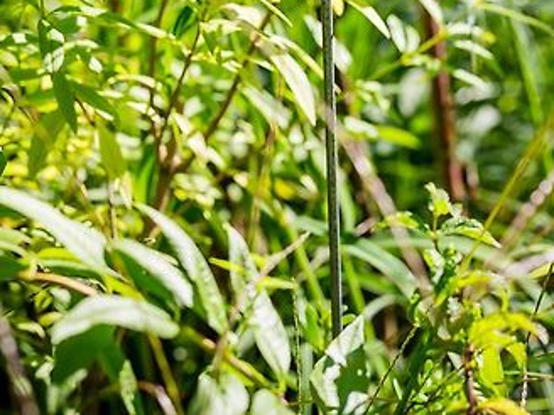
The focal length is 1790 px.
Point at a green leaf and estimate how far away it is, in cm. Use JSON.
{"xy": [257, 309], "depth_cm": 79.9}
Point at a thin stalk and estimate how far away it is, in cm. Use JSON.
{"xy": [429, 22], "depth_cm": 115.7}
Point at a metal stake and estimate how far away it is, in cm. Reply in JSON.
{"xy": [326, 76], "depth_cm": 83.8}
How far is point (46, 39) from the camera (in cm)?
81.2
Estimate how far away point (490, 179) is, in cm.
136.4
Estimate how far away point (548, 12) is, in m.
1.496
